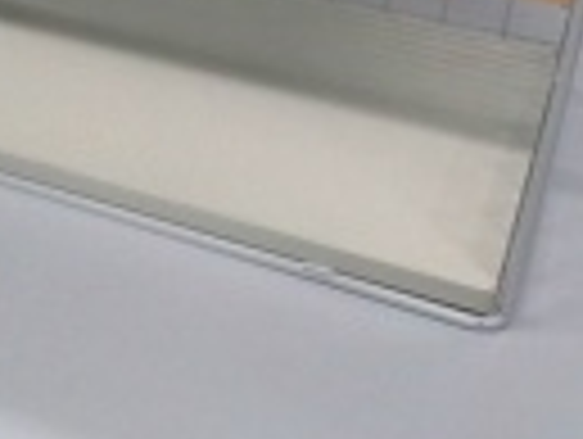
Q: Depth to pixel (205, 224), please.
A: roughly 32.5 centimeters
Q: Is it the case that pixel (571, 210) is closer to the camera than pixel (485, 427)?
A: no
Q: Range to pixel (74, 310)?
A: roughly 30.3 centimeters
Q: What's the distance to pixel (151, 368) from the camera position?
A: roughly 28.8 centimeters
